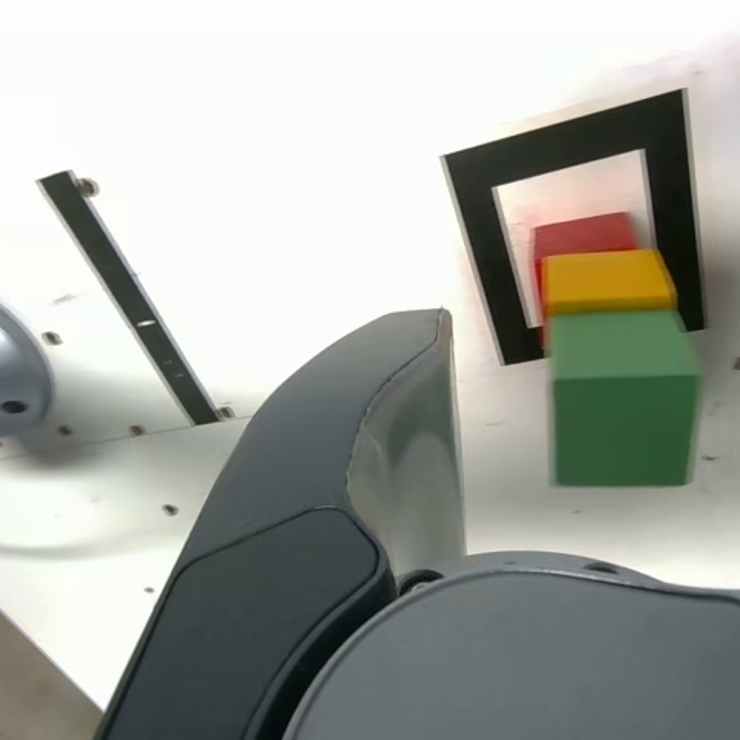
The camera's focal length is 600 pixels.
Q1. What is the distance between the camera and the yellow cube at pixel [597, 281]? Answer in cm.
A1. About 20.5 cm.

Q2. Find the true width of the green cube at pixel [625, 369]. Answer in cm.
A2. About 3.9 cm.

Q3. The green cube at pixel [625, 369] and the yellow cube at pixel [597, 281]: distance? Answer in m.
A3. About 0.050 m.

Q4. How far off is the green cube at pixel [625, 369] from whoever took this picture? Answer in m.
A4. About 0.164 m.

